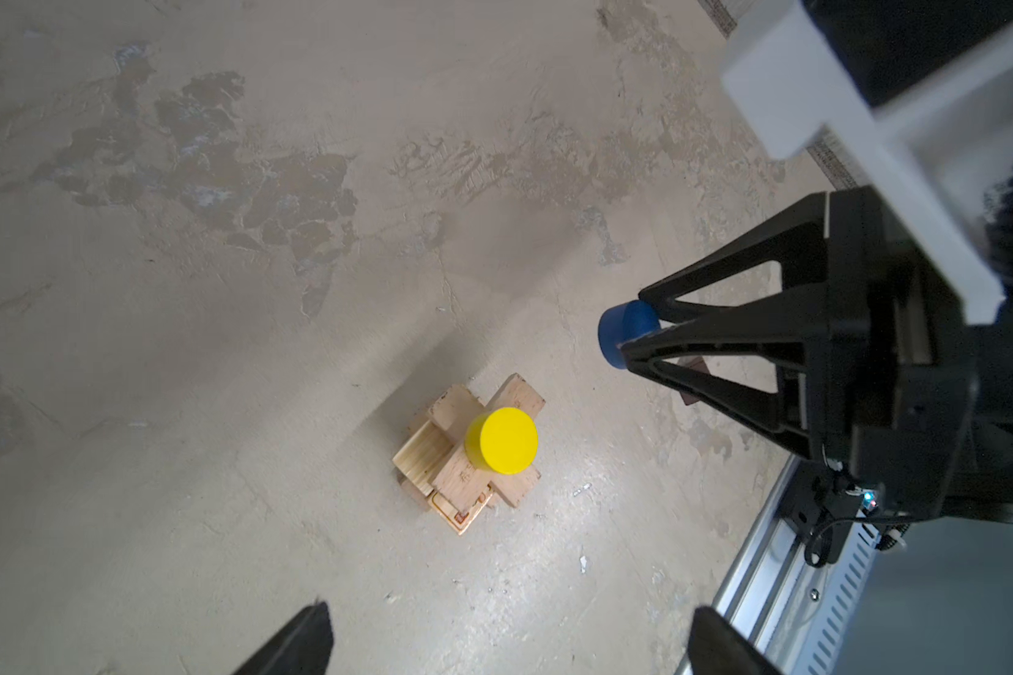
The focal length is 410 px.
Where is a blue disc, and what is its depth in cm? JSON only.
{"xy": [629, 319], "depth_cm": 19.6}
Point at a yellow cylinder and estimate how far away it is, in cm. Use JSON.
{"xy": [503, 431], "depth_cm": 19.9}
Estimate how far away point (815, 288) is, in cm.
12.8
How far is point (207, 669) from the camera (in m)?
0.23
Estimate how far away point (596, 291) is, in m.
0.35
